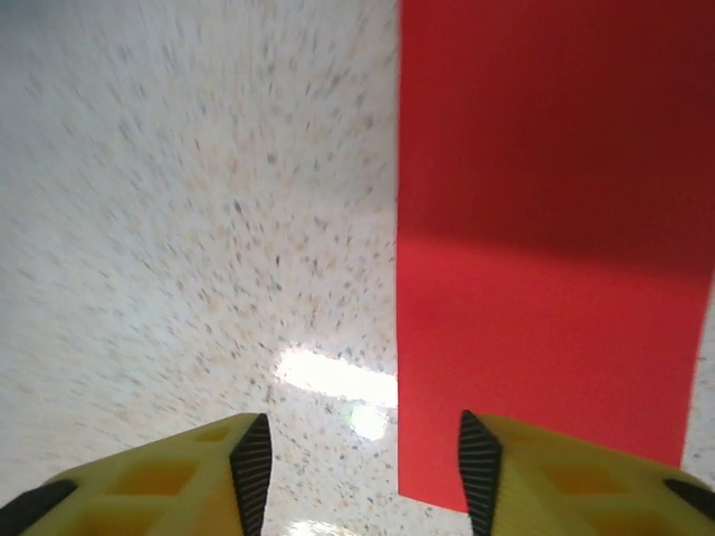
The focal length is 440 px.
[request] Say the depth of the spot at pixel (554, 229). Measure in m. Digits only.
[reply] 0.15
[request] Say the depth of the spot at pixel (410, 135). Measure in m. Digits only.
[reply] 0.16
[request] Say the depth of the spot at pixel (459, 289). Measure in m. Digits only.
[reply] 0.16
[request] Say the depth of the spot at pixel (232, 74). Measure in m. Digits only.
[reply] 0.18
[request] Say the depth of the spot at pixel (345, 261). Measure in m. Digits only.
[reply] 0.18
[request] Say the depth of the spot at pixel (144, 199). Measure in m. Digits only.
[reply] 0.21
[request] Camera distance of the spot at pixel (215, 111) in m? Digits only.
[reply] 0.19
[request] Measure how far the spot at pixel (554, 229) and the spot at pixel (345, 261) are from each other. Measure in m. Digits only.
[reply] 0.08
